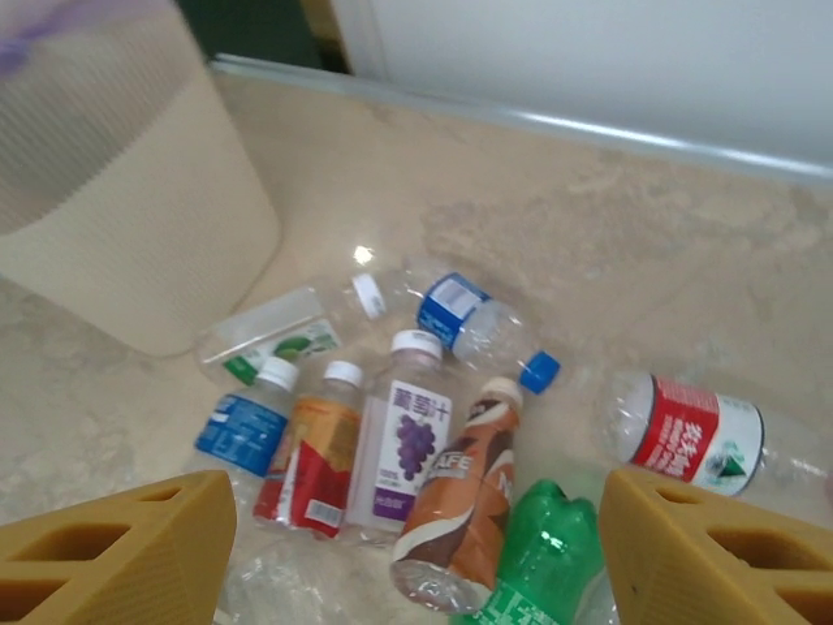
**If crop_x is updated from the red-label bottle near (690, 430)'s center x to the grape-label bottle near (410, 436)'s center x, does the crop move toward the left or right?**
Left.

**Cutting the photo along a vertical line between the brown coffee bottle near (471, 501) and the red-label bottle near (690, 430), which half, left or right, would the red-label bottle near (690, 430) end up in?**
Right.

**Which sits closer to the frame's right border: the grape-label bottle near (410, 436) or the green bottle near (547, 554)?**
The green bottle.

